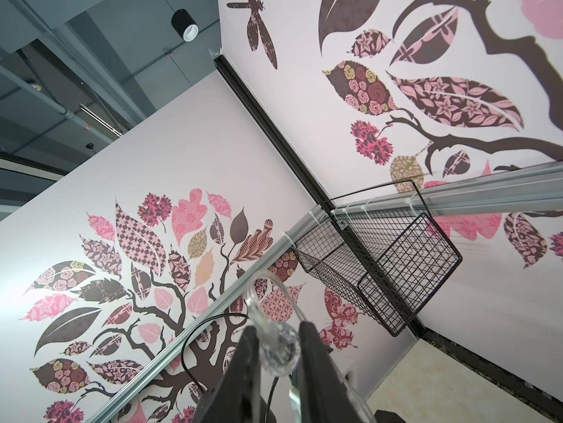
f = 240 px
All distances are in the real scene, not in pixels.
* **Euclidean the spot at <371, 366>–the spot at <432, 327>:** 210 mm
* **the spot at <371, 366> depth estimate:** 730 mm
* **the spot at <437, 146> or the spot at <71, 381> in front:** The spot at <437, 146>
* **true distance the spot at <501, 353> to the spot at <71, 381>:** 977 mm
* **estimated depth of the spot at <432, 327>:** 686 mm
